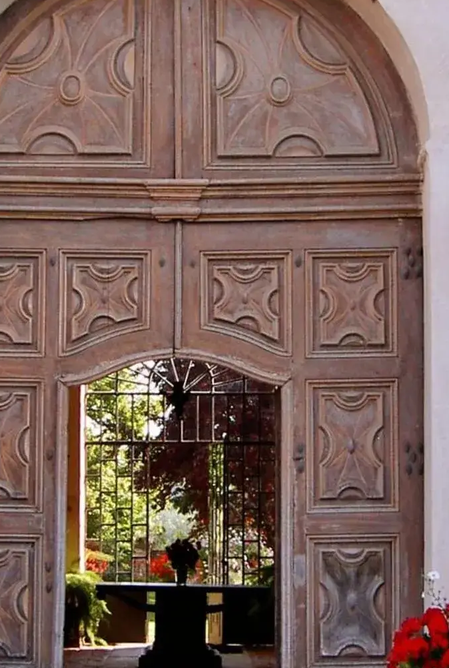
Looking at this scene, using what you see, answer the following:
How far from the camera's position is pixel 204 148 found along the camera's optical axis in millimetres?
5598

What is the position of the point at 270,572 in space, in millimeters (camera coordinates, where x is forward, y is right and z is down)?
(11608, 441, 2270)

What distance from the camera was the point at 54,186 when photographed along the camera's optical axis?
5.54m

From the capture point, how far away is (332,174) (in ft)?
18.3

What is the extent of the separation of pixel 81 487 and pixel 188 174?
22.0ft

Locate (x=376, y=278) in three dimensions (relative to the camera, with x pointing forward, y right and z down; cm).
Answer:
(556, 69, -25)

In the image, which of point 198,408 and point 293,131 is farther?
point 198,408

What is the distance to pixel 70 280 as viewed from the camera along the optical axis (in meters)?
5.53

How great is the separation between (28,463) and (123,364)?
61cm

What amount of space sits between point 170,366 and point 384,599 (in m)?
6.49

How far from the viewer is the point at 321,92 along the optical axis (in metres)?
5.68

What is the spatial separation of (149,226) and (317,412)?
113cm

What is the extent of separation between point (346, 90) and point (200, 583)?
22.5 feet

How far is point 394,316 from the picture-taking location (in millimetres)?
5534

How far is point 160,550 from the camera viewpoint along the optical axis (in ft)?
38.8

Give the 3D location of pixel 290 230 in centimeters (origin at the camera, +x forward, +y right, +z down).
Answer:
(558, 30, -47)

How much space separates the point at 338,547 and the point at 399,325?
3.38ft

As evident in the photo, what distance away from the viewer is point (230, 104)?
5650 millimetres

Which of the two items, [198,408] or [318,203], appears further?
[198,408]

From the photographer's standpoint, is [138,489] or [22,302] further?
[138,489]

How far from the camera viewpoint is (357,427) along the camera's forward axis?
548 cm
